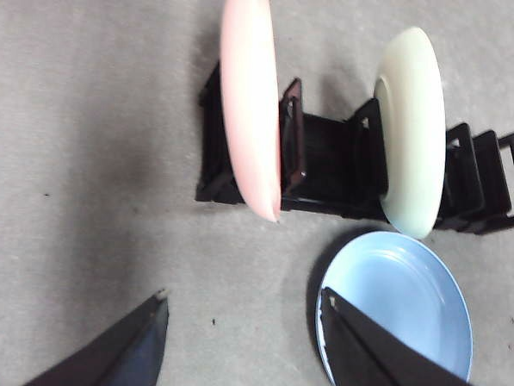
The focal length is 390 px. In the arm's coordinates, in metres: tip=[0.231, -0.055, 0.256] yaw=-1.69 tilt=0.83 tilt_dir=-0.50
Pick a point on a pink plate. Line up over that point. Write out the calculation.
Pink plate: pixel (247, 111)
Going straight down, the gripper lands at: (140, 346)
Error right in the image ≈ 0.031 m
Error up in the image ≈ 0.132 m
Image right, in the arm's axes = (cos(yaw), sin(yaw)) = (cos(-1.69), sin(-1.69)) = (-0.119, -0.993)
Image up, in the arm's axes = (-sin(yaw), cos(yaw)) = (0.993, -0.119)
Move = error right * image right + error up * image up = 0.031 * (-0.119, -0.993) + 0.132 * (0.993, -0.119) = (0.127, -0.046) m
Target = tip + move = (0.231, -0.055) + (0.127, -0.046) = (0.358, -0.101) m
Distance to move = sqrt(0.127^2 + (-0.046)^2) = 0.135 m
Lined up to begin with (within 0.02 m)? 0.135 >= 0.02, so no
